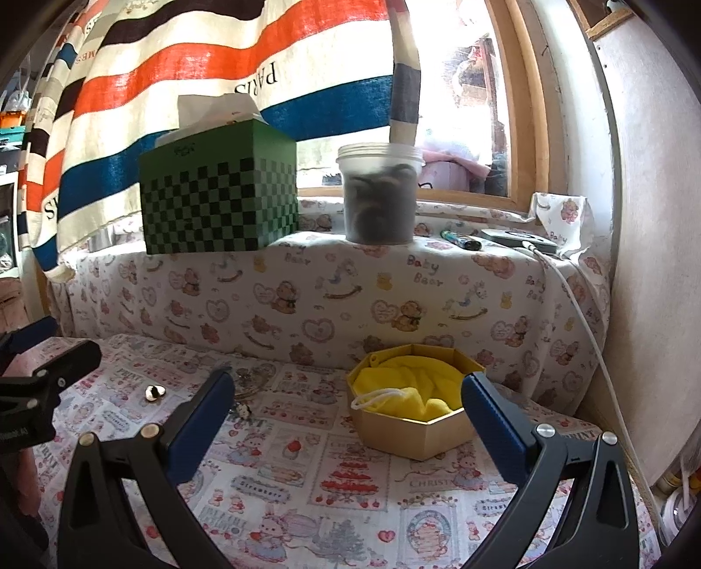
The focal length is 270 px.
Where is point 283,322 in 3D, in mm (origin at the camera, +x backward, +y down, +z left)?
(-295, 30, 74)

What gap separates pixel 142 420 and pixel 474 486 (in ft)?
0.982

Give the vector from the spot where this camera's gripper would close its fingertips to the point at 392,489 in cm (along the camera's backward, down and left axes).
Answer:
(-2.1, 10.0, -3.0)

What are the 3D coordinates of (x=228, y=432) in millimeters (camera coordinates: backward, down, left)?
(-199, 122, 106)

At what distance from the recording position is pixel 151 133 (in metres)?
0.235

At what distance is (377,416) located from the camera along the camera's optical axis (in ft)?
0.586

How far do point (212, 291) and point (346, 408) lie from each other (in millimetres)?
207

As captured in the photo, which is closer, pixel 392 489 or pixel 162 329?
pixel 392 489

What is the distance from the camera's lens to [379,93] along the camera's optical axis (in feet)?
0.762

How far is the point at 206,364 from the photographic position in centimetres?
29.4

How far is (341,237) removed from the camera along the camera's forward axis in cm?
28.7

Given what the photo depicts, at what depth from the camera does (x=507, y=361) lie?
0.269 meters

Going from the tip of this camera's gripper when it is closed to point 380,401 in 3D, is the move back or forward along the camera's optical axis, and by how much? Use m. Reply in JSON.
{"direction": "forward", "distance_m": 0.051}

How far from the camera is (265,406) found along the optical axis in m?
0.237

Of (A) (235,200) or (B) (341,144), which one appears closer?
(A) (235,200)

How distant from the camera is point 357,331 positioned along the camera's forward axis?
286 millimetres

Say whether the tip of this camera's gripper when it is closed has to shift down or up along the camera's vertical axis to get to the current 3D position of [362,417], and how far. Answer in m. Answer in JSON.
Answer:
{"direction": "down", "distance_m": 0.055}

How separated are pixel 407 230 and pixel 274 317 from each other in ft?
0.568

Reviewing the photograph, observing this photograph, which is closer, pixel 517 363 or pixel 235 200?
pixel 235 200

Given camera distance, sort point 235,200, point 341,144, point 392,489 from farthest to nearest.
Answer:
point 341,144
point 235,200
point 392,489

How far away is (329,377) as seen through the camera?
0.942ft

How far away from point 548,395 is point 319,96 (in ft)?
1.594

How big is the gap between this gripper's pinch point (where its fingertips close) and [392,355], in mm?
155

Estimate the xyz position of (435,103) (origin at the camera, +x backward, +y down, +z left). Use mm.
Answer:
(-369, -338, -153)

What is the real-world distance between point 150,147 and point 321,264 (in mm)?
285

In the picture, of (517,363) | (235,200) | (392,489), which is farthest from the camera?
(517,363)

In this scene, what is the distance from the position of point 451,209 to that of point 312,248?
7.88 inches
